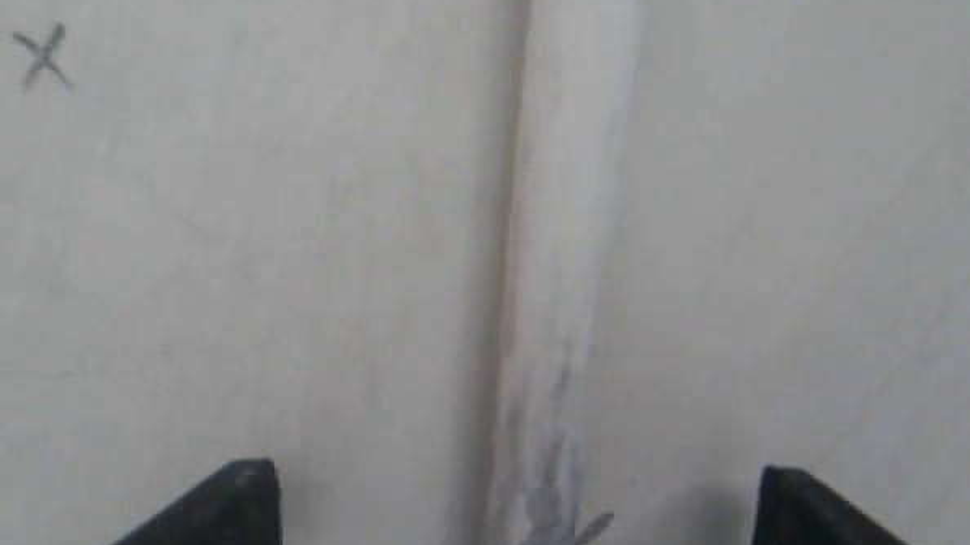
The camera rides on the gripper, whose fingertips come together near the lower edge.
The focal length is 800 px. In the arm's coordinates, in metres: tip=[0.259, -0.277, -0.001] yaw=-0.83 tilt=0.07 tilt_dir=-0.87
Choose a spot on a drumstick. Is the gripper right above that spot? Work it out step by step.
Drumstick: at (556, 363)
Going straight down, the gripper lands at: (530, 522)
Gap right in the picture: about 0.003 m
Gap up in the picture: about 0.026 m
Picture right, in the arm's axes = (cos(yaw), sin(yaw)) = (cos(-0.83), sin(-0.83)) = (0.675, -0.738)
Picture up, in the arm's axes = (-sin(yaw), cos(yaw)) = (0.738, 0.675)
Move = gap right * picture right + gap up * picture up = 0.003 * (0.675, -0.738) + 0.026 * (0.738, 0.675) = (0.021, 0.015) m
Goal = tip + move = (0.259, -0.277) + (0.021, 0.015) = (0.280, -0.262) m
Distance to move = sqrt(0.021^2 + 0.015^2) = 0.026 m
Lined up (within 0.02 m)? 0.026 >= 0.02, so no
